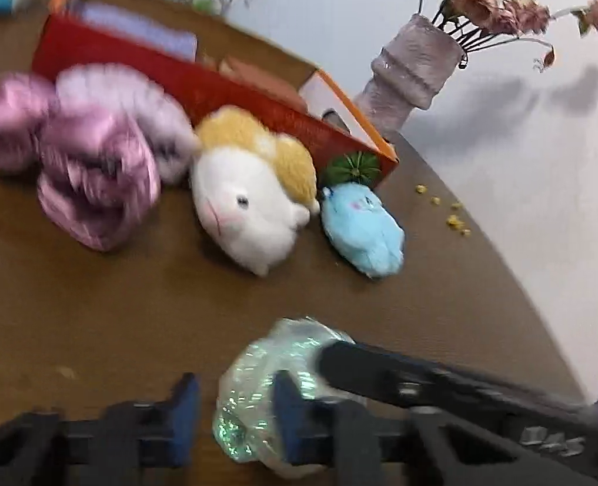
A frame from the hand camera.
- How much distance separates the camera from point 180,70, in mm?
- 278 mm
- Tell me how far it is between point 311,39 and point 211,81. (Unit: mm)
- 1262 mm
- From the camera, how far is point 380,461, in mm?
- 75 mm
- Estimate the distance from the camera to point 290,293. (Unit: mm)
- 279 mm
- checking depth order, point 211,81 or point 326,245 nearer the camera?
- point 211,81
- Quick one: depth of point 380,42, in mm?
- 1156 mm
- Length of the straight line joining point 380,461 and point 180,70, in mm?
- 276 mm
